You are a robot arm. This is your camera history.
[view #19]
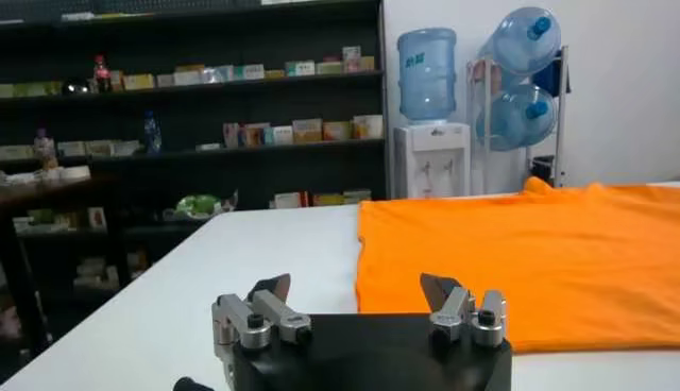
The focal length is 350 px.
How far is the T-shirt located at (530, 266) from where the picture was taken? 0.38 m.
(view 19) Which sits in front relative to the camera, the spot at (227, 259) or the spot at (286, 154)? The spot at (227, 259) is closest.
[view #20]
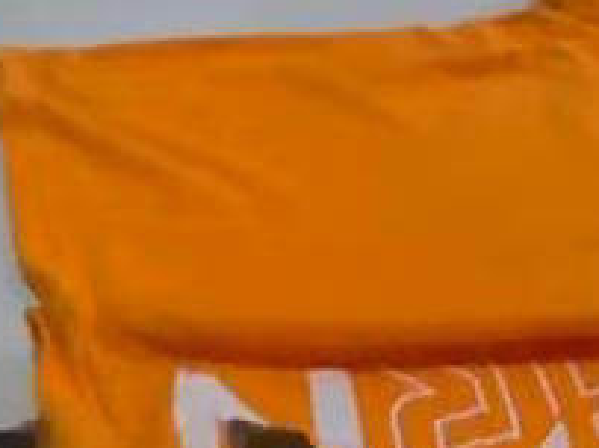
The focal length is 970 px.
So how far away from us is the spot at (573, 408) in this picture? Depth: 0.32 m.
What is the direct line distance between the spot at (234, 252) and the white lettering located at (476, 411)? roughly 0.11 m
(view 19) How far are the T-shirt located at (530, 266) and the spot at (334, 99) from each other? About 1.61 m, straight-line.
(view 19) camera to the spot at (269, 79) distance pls The spot at (269, 79) sits about 1.67 m away.
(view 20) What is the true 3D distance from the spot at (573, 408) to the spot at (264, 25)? 0.31 m or so.
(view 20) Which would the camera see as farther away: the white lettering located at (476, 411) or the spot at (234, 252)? The spot at (234, 252) is further.
